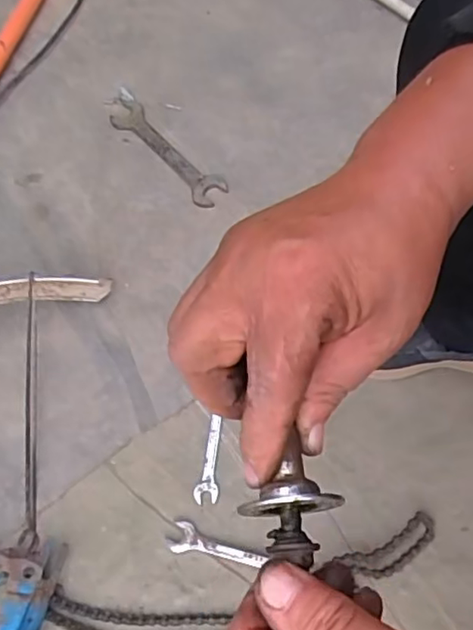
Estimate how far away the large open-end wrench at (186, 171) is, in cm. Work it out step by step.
Edge pixels: (108, 101), (213, 202)
True span across the view ≈ 25.2 cm
Apparent span = √((213 - 108)² + (202 - 101)²) = 146 px
Focal length ≈ 590 px
Distance = focal length · true span / apparent span = 590 · 25.2 / 146 = 101.8 cm
